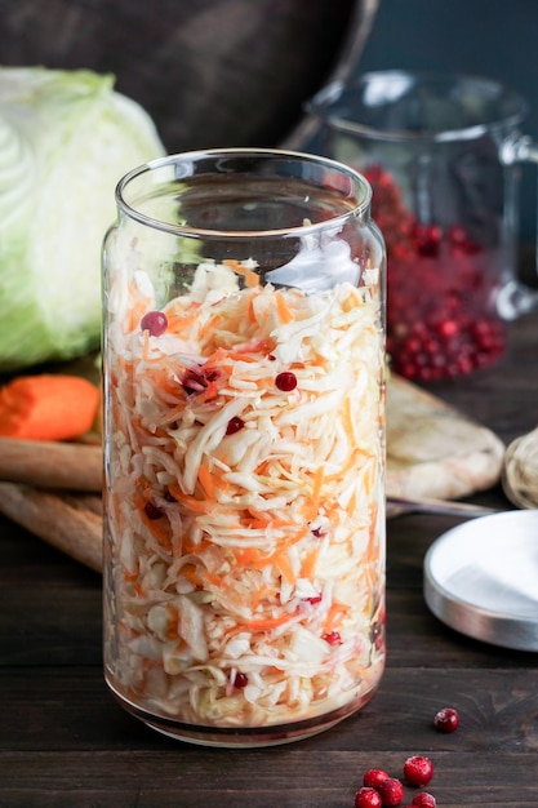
(1) Determine whether the glass jar at (243,444) or the jar rim is larger by longest dimension.
Solution: glass jar
(2) Can I get the width of the glass jar at (243,444), in m? Digits only.
Solution: 0.092
(3) Camera distance of the jar rim, in m? Digits only.
Solution: 0.710
